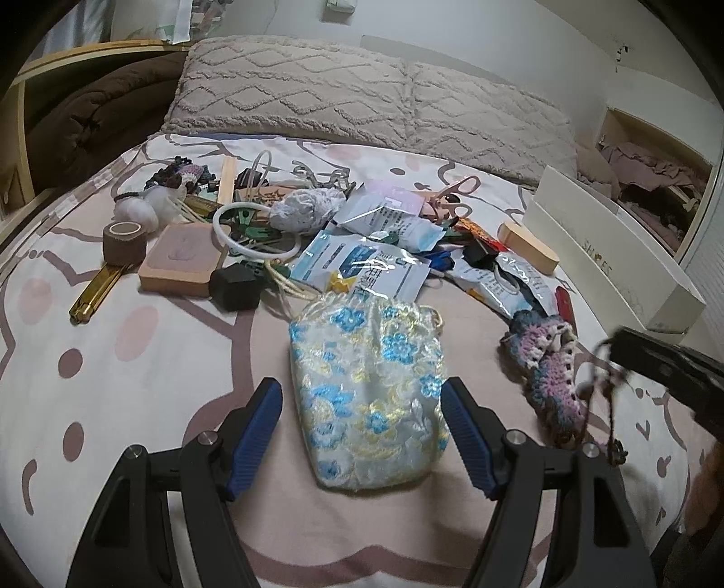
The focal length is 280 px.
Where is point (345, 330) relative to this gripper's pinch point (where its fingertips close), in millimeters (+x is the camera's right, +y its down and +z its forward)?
(-7, -25, 14)

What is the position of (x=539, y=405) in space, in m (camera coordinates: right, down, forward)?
(0.119, 0.062, 0.148)

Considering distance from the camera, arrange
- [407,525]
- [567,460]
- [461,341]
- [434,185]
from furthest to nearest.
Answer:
[434,185]
[461,341]
[407,525]
[567,460]

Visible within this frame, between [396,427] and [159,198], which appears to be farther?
[159,198]

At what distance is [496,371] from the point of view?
6.74 inches

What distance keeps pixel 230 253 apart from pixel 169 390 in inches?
5.22

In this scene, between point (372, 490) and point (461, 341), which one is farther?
point (461, 341)

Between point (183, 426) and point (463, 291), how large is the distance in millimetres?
230

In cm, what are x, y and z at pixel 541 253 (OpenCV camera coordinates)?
(22.3, -7.1, 28.4)

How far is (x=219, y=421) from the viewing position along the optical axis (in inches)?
4.59

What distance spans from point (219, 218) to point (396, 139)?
57.2 centimetres

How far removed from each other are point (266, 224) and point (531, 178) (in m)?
0.832

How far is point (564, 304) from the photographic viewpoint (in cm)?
23.4

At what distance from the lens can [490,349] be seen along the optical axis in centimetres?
18.5

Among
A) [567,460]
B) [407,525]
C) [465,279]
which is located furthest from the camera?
[465,279]

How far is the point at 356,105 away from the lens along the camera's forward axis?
0.560 metres

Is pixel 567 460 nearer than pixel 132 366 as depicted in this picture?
Yes

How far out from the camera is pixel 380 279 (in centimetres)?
20.3

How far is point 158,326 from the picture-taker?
0.145 m

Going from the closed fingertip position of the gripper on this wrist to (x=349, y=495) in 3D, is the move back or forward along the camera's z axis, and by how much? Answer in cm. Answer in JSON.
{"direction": "back", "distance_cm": 2.8}

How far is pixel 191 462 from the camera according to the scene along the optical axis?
0.061 meters

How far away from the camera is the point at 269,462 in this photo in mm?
108

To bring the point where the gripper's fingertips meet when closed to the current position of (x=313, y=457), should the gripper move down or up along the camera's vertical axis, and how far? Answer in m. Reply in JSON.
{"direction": "down", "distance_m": 0.026}

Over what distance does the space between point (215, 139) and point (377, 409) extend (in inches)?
21.01

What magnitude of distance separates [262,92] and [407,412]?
0.732 m

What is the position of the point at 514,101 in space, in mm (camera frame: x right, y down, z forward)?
(515, -699, 619)

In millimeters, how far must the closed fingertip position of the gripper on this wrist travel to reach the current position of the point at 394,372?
18
